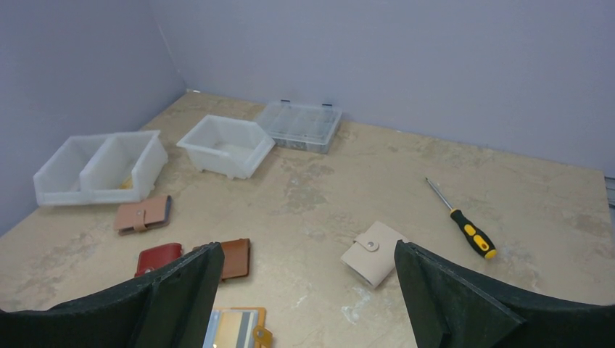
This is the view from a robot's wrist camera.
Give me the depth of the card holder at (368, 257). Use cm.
51.9 centimeters
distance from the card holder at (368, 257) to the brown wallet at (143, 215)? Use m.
0.456 meters
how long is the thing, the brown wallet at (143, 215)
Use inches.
4.4 inches
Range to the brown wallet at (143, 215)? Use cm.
64.0 centimeters
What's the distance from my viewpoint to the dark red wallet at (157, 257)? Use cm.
56.9 centimeters
